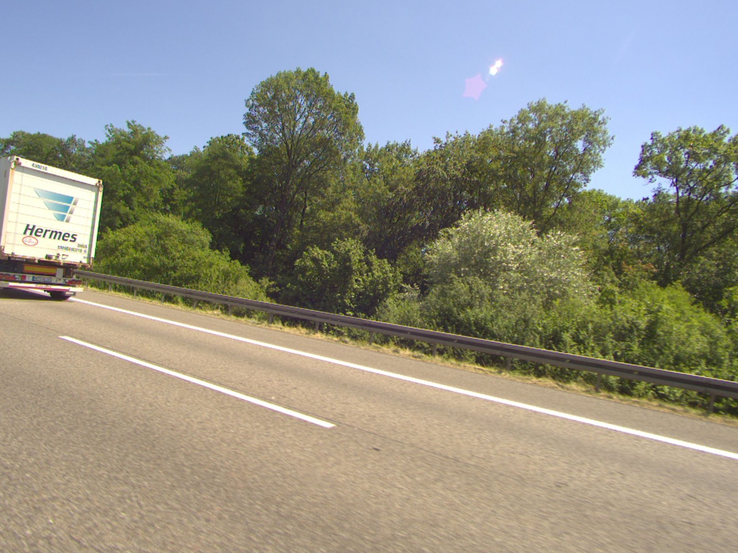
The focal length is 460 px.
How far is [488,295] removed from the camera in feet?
52.5

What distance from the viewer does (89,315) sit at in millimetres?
11583

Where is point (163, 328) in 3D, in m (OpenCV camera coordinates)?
(-5.11, 1.24, 11.04)

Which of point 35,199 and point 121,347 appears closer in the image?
point 121,347

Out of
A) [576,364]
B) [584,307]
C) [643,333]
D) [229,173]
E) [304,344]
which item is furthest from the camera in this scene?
[229,173]

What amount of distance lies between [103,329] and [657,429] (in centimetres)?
1063

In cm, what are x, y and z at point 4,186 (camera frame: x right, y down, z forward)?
(-1000, -238, 1211)

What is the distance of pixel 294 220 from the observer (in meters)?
61.1

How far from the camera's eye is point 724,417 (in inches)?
377

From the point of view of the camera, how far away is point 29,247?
38.4 feet

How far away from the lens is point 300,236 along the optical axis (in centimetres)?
4766

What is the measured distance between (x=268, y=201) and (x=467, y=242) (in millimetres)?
40278

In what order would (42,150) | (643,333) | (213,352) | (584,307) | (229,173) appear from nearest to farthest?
(213,352) → (643,333) → (584,307) → (229,173) → (42,150)

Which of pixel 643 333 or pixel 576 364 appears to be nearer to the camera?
pixel 576 364

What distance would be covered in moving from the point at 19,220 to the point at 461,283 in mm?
13209

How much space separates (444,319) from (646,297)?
7.05 metres

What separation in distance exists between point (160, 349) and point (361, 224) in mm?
35940

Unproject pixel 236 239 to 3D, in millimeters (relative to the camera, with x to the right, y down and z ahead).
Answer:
(-15879, -4303, 54148)

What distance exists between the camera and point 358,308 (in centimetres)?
1737

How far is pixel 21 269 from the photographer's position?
40.0ft

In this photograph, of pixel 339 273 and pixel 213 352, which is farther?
pixel 339 273

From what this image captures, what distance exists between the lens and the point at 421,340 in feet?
40.5

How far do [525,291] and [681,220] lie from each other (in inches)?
1333
